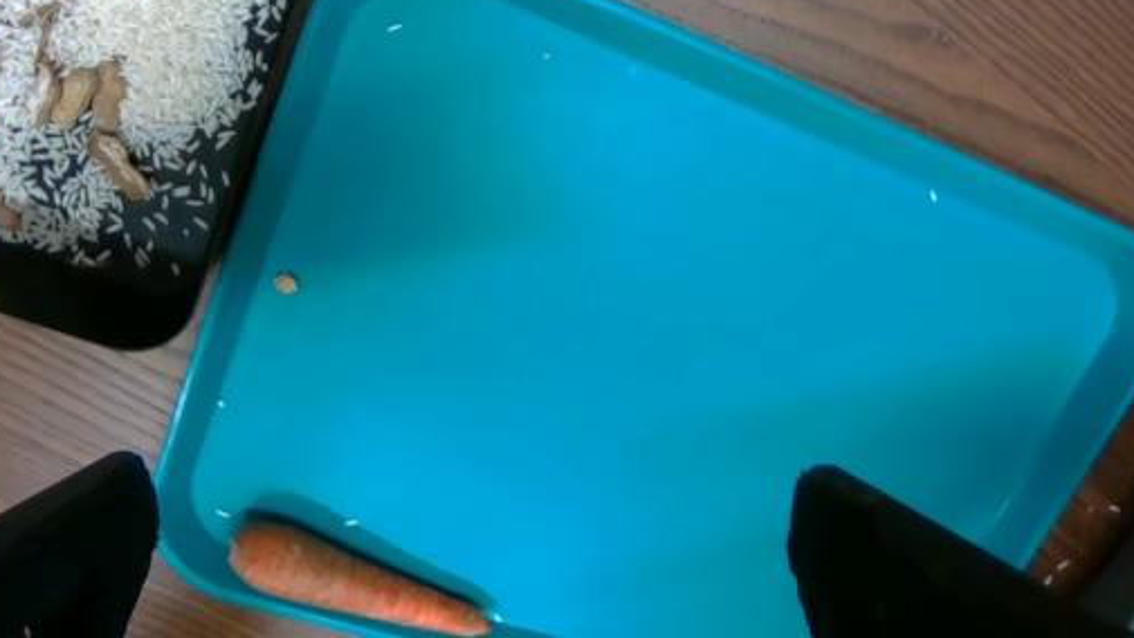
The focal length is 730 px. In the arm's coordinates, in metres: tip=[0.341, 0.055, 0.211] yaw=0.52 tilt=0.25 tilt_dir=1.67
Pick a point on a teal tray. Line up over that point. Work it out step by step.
Teal tray: at (677, 288)
Going straight down, the gripper lands at: (422, 198)
Error right in the picture ≈ 0.111 m
Error up in the picture ≈ -0.042 m
Picture right, in the arm's axes = (cos(yaw), sin(yaw)) = (cos(0.52), sin(0.52)) = (0.868, 0.497)
Picture up, in the arm's axes = (-sin(yaw), cos(yaw)) = (-0.497, 0.868)
Move = error right · picture right + error up · picture up = 0.111 · (0.868, 0.497) + (-0.042) · (-0.497, 0.868) = (0.117, 0.019) m
New position = tip + move = (0.341, 0.055) + (0.117, 0.019) = (0.458, 0.074) m
Distance to move = √(0.117² + 0.019²) = 0.119 m
Lined up already (within 0.02 m)? 0.119 ≥ 0.02, so no
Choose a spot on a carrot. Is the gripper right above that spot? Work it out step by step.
Carrot: at (286, 562)
Going straight down, the gripper lands at: (422, 198)
Error right in the picture ≈ -0.061 m
Error up in the picture ≈ -0.155 m
Picture right, in the arm's axes = (cos(yaw), sin(yaw)) = (cos(0.52), sin(0.52)) = (0.868, 0.497)
Picture up, in the arm's axes = (-sin(yaw), cos(yaw)) = (-0.497, 0.868)
Move = error right · picture right + error up · picture up = -0.061 · (0.868, 0.497) + (-0.155) · (-0.497, 0.868) = (0.024, -0.165) m
New position = tip + move = (0.341, 0.055) + (0.024, -0.165) = (0.365, -0.110) m
Distance to move = √(0.024² + (-0.165)²) = 0.167 m
Lined up (within 0.02 m)? 0.167 ≥ 0.02, so no
